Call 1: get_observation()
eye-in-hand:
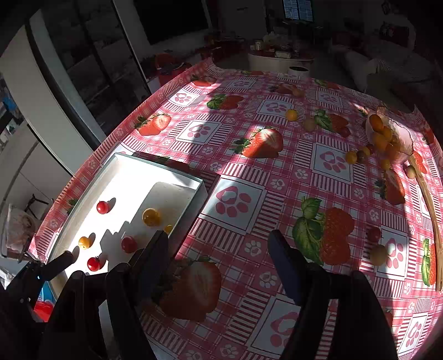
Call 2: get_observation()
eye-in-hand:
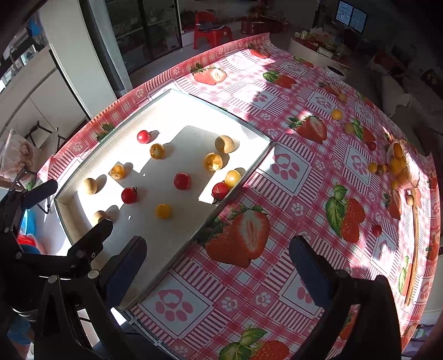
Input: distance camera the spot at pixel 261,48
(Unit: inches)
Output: 16.3
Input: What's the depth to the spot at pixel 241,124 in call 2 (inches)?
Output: 9.1
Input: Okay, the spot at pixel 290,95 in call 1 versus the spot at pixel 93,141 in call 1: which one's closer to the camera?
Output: spot at pixel 290,95 in call 1
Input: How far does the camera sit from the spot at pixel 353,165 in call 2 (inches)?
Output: 9.5
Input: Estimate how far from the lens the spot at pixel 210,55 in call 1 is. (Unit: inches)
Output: 91.1
